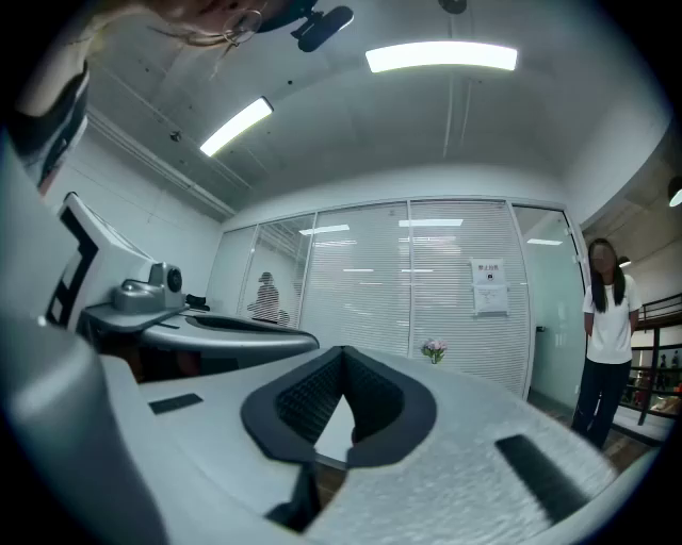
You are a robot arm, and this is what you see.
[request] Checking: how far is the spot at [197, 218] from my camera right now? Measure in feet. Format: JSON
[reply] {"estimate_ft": 8}
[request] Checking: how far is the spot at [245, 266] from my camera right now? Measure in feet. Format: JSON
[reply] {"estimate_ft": 7}
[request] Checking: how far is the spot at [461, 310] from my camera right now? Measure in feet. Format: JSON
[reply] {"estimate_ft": 4}
